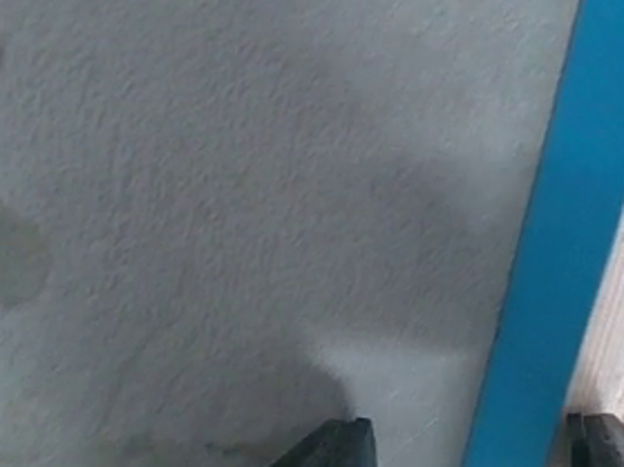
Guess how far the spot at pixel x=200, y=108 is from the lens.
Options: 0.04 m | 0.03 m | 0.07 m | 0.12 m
0.12 m

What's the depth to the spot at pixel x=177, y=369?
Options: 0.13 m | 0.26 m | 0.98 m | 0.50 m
0.13 m

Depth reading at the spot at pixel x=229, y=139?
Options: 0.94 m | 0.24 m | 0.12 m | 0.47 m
0.12 m

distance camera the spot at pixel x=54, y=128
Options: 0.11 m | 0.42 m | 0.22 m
0.11 m

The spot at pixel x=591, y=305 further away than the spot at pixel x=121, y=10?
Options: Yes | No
Yes

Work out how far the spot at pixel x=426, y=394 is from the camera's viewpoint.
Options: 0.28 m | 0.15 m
0.15 m

